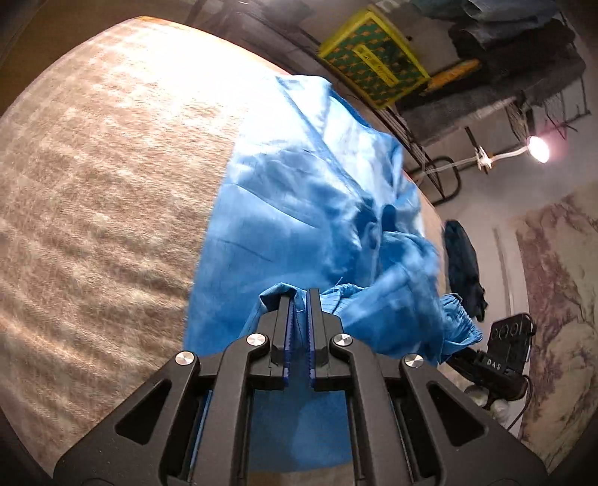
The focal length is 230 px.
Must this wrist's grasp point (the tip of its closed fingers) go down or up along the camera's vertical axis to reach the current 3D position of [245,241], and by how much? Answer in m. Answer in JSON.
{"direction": "up", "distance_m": 0.031}

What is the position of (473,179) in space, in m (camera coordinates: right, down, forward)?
(1.282, -0.426, 1.320)

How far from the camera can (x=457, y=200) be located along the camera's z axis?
1403 mm

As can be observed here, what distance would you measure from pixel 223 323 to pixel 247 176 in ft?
0.403

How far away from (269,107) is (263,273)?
0.206m

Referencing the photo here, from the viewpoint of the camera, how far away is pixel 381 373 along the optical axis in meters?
0.060

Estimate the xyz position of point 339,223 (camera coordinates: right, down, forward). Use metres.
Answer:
(0.037, -0.013, 0.217)

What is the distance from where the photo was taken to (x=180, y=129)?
0.173 m

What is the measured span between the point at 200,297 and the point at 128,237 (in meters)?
0.067

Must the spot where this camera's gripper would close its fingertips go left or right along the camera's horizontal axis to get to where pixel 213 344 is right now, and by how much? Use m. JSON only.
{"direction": "left", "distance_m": 0.059}

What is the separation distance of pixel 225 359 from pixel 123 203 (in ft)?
0.450

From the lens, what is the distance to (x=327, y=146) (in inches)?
10.35

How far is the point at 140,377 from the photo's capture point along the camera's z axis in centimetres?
10.2

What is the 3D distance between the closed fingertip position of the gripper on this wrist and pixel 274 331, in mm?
45

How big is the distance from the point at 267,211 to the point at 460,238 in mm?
579

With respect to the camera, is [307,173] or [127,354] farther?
[307,173]

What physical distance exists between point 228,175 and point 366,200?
0.144m

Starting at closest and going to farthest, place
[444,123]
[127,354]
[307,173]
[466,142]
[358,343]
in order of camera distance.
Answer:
[358,343] < [127,354] < [307,173] < [444,123] < [466,142]

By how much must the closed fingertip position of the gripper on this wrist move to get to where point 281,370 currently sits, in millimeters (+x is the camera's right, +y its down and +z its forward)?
(-6, 9, -64)

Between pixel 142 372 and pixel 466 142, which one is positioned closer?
pixel 142 372

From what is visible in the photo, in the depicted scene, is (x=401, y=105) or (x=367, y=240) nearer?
(x=367, y=240)

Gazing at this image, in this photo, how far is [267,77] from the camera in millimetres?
272

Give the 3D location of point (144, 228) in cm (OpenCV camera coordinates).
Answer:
(-11.1, -0.6, 13.6)

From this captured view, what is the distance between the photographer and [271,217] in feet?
0.613

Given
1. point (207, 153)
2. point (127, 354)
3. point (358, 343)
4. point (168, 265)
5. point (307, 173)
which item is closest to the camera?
point (358, 343)

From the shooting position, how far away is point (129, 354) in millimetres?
103

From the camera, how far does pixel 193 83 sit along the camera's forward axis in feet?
0.639
